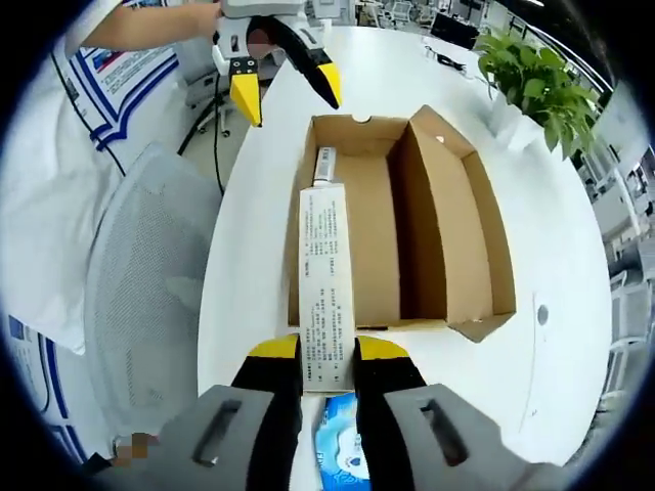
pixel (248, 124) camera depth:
155 centimeters
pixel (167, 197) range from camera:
25 centimeters
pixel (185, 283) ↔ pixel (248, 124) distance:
172 centimeters
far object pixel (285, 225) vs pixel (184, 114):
Pixel (184, 114)
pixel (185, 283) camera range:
28 centimeters
